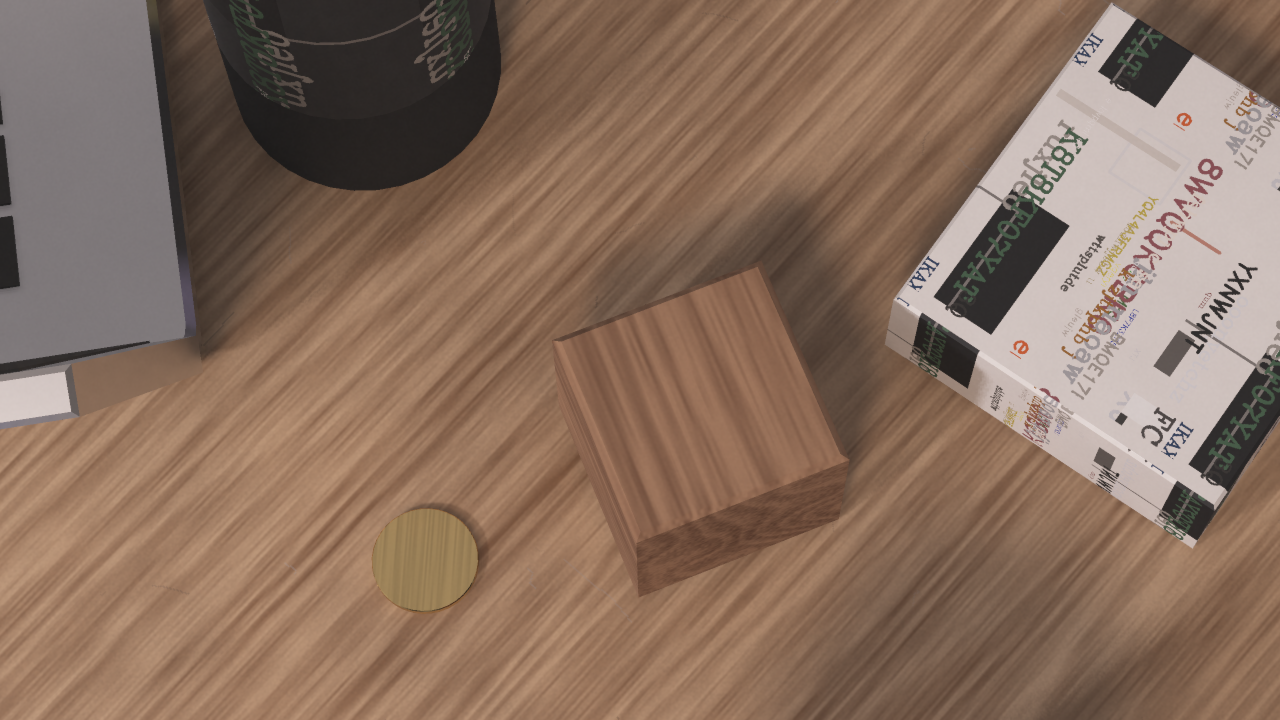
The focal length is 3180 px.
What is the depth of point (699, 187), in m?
0.699
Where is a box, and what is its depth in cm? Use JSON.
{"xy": [1120, 277], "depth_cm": 65.9}
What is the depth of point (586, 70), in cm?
70.8
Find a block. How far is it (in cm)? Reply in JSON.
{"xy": [700, 428], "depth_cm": 63.3}
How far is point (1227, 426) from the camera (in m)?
0.649
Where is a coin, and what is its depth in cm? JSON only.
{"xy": [425, 561], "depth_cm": 67.0}
